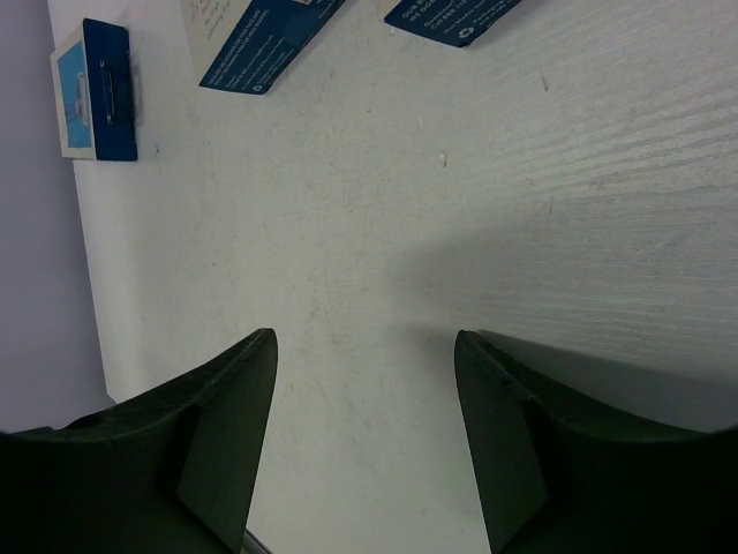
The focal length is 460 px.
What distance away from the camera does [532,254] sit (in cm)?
13.1

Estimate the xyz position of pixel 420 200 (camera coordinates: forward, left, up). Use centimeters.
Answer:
(16.1, -1.9, 2.7)

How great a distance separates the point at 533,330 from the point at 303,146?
0.439 ft

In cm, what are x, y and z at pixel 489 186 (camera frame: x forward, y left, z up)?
(13.9, -3.8, 2.7)

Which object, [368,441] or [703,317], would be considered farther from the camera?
[368,441]

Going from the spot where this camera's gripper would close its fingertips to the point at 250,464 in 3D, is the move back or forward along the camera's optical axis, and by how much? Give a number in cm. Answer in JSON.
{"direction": "back", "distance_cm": 2.9}

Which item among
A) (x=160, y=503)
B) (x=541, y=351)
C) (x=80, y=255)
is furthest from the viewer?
(x=80, y=255)

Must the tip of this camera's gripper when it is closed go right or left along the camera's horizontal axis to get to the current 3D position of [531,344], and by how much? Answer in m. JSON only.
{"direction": "right", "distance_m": 0.052}

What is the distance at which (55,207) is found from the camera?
69.4 centimetres

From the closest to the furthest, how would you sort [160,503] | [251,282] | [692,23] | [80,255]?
[160,503]
[692,23]
[251,282]
[80,255]

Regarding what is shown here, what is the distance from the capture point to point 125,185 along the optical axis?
0.462 metres

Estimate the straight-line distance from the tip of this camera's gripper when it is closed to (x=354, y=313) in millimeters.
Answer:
48

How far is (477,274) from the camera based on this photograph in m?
0.146

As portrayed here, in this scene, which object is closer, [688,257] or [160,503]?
[160,503]

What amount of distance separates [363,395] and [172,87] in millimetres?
270

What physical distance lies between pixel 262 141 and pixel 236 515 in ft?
0.607

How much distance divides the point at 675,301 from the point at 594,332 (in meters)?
0.021

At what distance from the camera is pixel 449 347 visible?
15.9 centimetres

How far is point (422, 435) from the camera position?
175 millimetres

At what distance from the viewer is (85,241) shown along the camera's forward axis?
673 millimetres

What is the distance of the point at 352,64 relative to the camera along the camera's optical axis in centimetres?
17.9

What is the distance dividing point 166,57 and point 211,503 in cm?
33.6

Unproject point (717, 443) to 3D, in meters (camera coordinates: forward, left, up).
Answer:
(0.040, -0.032, -0.015)

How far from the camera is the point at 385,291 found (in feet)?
0.592

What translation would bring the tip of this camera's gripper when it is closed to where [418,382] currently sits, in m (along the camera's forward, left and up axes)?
(0.024, -0.023, -0.022)

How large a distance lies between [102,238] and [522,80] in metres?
0.600

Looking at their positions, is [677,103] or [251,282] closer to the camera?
[677,103]
